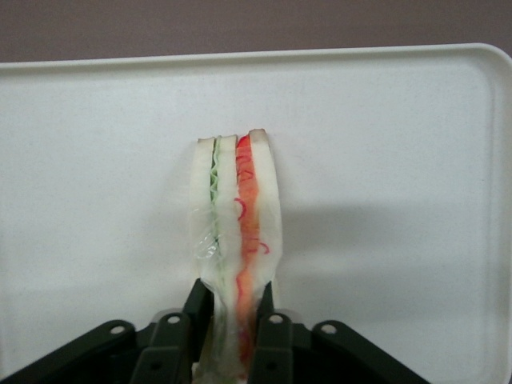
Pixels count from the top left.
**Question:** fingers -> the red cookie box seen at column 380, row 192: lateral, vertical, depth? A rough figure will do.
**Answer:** red cookie box not found

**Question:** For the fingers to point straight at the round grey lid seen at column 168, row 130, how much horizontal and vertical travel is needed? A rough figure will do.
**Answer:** not found

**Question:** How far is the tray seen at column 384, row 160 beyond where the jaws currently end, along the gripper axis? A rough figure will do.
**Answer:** 6 centimetres

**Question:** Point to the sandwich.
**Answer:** column 238, row 208

